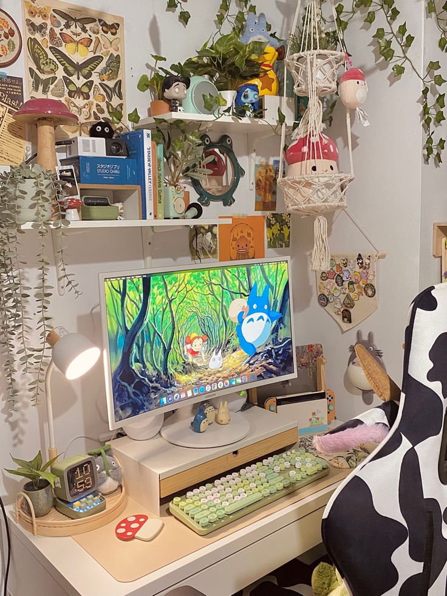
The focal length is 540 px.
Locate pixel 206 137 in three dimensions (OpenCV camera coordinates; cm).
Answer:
(-6, -54, 183)

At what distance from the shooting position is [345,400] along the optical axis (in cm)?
205

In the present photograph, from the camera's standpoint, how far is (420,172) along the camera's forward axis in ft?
5.69

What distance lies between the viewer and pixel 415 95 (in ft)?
5.65

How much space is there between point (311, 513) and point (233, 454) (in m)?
0.26

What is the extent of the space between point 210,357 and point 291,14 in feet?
4.45

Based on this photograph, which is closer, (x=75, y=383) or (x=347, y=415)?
(x=75, y=383)

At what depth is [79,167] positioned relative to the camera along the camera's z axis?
1.40 metres

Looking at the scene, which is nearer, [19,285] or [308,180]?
[19,285]

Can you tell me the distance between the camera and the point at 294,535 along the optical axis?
1.39 metres

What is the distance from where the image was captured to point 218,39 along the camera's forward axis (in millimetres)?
1656

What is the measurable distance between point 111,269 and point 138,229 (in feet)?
0.50

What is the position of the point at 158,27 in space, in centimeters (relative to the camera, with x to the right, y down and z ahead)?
(-20, -84, 169)

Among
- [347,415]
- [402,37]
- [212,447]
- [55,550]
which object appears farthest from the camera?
[347,415]

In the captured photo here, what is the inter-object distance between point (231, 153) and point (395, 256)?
0.66 metres

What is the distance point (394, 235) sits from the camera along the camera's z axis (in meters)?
1.83

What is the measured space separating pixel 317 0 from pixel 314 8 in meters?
0.04

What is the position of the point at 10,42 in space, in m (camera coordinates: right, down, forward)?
(-0.55, -0.66, 1.41)

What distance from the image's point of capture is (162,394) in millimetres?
1456

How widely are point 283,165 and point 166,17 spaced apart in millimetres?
656

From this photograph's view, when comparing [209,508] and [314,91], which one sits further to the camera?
[314,91]

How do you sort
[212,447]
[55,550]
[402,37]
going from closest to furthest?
[55,550]
[212,447]
[402,37]

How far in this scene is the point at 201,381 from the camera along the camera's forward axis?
154 centimetres
